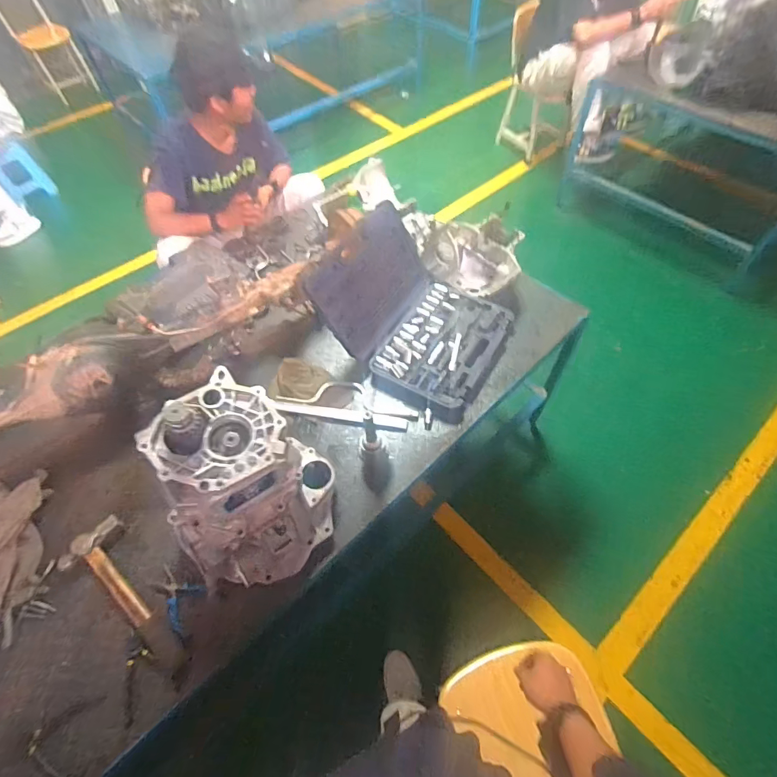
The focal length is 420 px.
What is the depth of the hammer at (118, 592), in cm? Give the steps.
Edge pixels: (71, 541), (186, 659)
Real size across the line of sight ≈ 32.9 cm
Size in the image = √((186 - 71)² + (659 - 541)²) = 165 px
Distance = focal length · real size / size in the image = 420 · 32.9 / 165 = 83.7 cm
